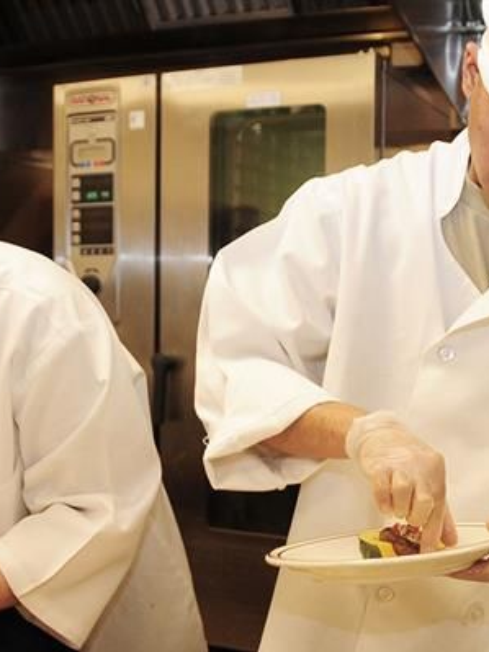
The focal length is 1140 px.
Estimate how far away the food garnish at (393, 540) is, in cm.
107.4
